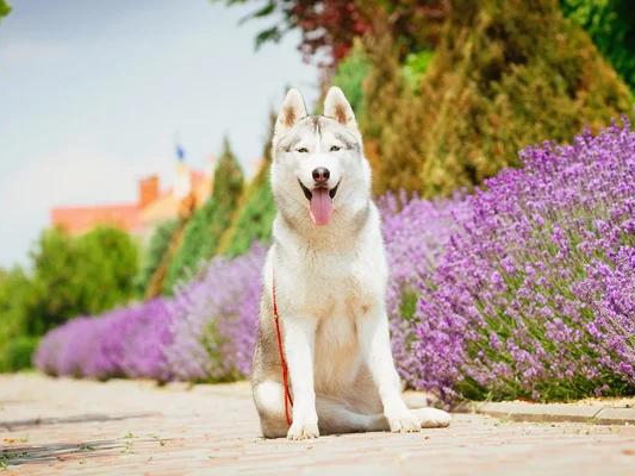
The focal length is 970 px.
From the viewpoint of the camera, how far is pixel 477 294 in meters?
7.67

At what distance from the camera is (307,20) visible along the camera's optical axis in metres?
25.8

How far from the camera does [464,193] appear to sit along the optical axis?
11.0 metres

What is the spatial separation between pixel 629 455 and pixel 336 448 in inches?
65.4

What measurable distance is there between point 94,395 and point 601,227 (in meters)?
12.2

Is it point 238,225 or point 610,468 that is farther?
point 238,225

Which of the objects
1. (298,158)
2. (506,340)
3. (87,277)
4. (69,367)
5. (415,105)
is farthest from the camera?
(87,277)

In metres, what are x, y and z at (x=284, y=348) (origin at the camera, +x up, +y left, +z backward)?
(-0.70, 0.21, -6.18)

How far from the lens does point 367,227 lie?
6309 mm

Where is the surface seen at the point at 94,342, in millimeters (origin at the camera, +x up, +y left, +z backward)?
(-2776, 5932, -25954)

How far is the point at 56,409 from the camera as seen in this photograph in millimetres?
13015

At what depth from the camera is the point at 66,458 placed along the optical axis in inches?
239

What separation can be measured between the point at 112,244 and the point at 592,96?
133ft

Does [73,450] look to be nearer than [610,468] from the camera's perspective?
No

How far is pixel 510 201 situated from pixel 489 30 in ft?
14.5

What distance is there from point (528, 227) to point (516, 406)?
1391 mm

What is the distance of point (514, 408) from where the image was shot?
6986 mm

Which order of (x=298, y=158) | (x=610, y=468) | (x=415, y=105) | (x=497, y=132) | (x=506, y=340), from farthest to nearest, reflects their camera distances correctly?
1. (x=415, y=105)
2. (x=497, y=132)
3. (x=506, y=340)
4. (x=298, y=158)
5. (x=610, y=468)

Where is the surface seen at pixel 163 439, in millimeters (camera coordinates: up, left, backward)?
(-1482, 1128, -7148)

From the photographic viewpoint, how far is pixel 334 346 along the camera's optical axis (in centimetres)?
619

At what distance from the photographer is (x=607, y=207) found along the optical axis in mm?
6946

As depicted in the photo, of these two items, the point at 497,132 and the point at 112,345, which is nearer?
the point at 497,132

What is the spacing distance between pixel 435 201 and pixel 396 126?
10.5ft
